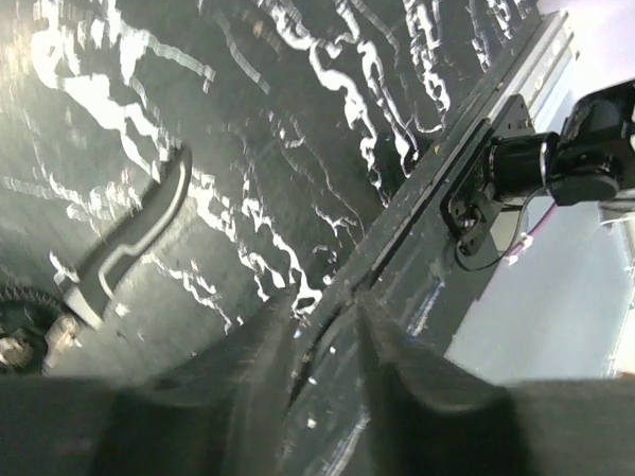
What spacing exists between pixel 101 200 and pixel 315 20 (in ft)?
0.64

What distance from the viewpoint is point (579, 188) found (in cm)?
38.4

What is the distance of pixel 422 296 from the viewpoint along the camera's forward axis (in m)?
0.41

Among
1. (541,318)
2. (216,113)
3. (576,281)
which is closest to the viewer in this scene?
(216,113)

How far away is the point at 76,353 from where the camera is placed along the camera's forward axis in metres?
0.22

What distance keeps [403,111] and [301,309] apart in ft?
0.62

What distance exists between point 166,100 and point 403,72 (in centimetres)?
21.4

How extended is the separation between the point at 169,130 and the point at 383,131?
0.18 meters

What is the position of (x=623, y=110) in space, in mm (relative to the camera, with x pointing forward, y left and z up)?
(352, -242, 100)

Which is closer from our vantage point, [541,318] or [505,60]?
[505,60]

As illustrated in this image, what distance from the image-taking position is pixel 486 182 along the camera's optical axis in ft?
1.50

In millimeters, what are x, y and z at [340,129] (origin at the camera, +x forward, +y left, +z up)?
(340, -18, 80)

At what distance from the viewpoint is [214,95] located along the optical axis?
272 millimetres

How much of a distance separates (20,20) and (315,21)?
0.597 ft

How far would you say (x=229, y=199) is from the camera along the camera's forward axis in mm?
279

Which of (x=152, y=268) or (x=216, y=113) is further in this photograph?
(x=216, y=113)

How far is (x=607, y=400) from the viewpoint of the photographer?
3.2cm

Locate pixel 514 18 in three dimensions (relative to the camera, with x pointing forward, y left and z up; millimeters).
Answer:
(521, -228, 253)

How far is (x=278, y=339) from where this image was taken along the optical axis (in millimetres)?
105

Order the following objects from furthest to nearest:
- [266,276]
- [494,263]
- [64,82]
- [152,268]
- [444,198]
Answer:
[494,263] → [444,198] → [266,276] → [152,268] → [64,82]

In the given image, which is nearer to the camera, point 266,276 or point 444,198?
point 266,276

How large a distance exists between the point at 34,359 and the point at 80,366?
0.93 inches

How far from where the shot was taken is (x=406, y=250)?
0.40 m
